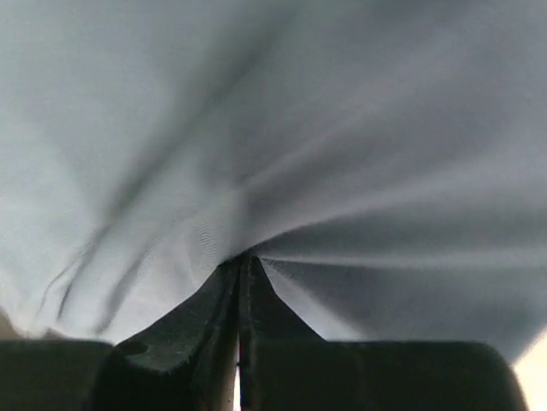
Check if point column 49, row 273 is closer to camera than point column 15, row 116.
nope
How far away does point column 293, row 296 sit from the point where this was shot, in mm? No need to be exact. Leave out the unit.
160
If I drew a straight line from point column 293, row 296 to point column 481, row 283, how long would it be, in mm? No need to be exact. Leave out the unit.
60
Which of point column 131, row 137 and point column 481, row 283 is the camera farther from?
point column 481, row 283
